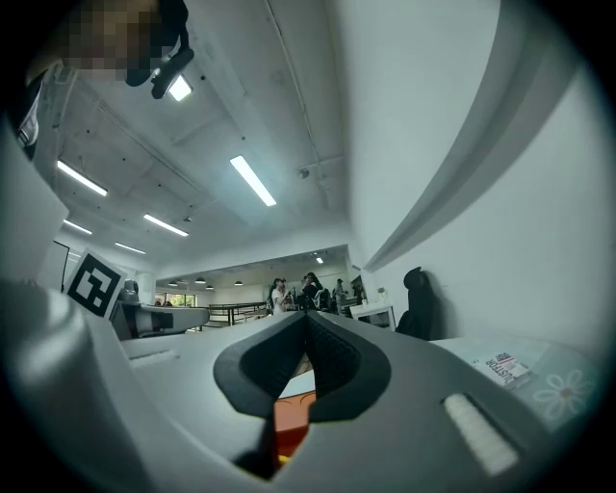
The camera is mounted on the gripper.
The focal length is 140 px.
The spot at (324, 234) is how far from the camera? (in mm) 3483 mm
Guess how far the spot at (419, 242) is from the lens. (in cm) 97.1 cm
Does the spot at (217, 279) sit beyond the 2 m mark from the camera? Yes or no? Yes
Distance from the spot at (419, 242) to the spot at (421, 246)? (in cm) 4.1 cm
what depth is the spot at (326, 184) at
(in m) 2.693 m
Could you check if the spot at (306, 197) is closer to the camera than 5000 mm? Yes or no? Yes
